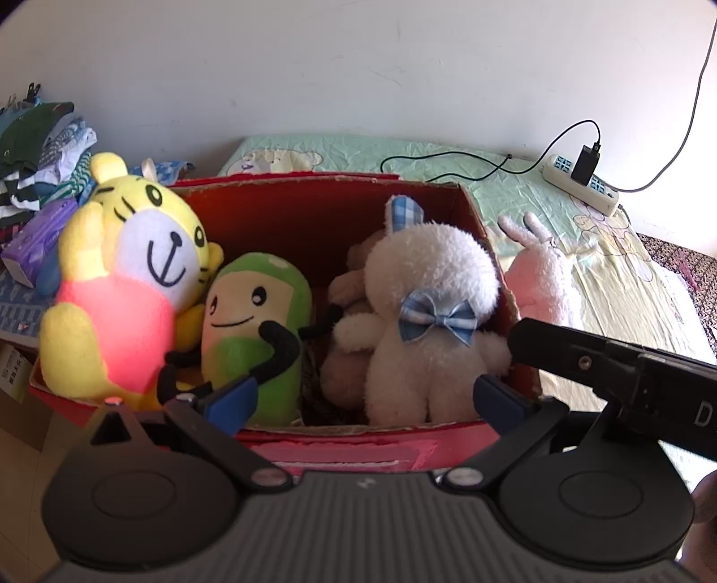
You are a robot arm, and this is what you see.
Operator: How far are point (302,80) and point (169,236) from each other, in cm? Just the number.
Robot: 46.8
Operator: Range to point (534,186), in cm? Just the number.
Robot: 53.7
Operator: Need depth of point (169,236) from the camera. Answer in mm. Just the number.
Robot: 186
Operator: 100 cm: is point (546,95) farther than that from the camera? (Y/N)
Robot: N
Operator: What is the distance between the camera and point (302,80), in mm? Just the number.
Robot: 497
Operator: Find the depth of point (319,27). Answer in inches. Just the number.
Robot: 16.5
